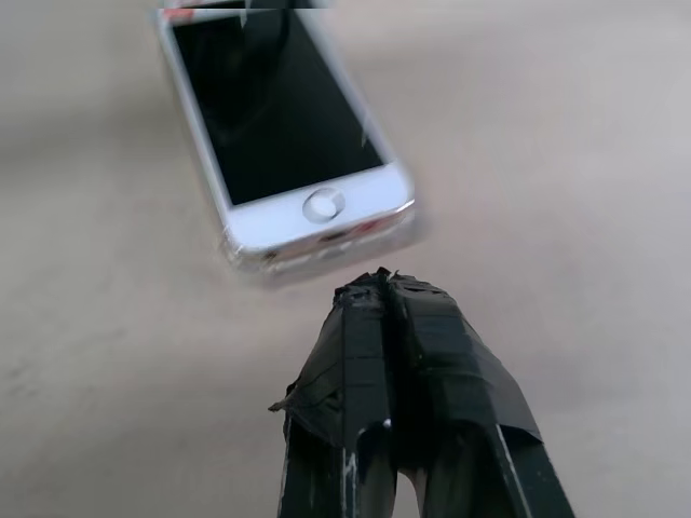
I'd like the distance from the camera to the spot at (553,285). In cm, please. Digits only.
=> 12.9
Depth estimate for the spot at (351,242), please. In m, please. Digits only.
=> 0.131
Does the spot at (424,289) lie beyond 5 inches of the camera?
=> No
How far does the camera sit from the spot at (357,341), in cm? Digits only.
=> 6.6
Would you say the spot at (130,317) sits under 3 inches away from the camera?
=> No
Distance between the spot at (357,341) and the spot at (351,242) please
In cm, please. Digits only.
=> 6.7
